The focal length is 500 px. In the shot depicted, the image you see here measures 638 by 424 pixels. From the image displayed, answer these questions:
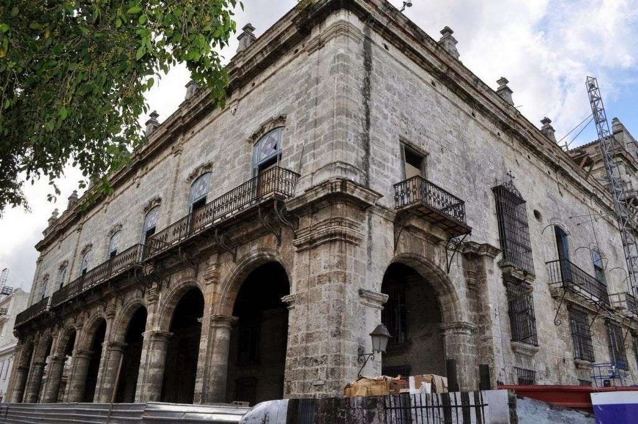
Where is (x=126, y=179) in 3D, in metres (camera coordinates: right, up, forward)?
(-8.16, 1.37, 21.12)

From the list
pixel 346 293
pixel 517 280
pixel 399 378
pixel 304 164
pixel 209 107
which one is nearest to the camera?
pixel 399 378

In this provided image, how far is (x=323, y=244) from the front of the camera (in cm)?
970

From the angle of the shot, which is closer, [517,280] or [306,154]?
[306,154]

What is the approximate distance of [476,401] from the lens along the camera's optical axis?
3.76m

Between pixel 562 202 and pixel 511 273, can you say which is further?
pixel 562 202

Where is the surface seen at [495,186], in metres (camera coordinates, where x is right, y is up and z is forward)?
(5.25, 0.76, 14.84)

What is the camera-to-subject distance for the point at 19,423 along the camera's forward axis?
10.6m

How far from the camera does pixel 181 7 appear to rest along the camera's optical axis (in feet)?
22.8

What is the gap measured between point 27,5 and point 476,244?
10.4m

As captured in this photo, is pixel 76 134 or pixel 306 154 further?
pixel 306 154

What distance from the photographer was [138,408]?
7.03 meters

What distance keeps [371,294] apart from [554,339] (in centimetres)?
771

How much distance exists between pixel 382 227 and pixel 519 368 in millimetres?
5266

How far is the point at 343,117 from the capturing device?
35.7 feet

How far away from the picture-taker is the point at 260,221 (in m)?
11.0

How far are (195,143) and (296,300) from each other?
8.84 m

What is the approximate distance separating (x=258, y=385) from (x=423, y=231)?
27.2 feet

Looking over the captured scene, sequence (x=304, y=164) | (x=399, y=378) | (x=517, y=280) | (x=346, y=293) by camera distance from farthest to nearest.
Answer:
(x=517, y=280) > (x=304, y=164) > (x=346, y=293) > (x=399, y=378)

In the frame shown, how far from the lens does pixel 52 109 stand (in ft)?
22.8

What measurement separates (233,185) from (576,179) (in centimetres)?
1453

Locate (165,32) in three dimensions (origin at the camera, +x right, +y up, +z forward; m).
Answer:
(-2.12, 2.47, 6.88)

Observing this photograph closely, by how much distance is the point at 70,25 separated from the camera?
6.99m
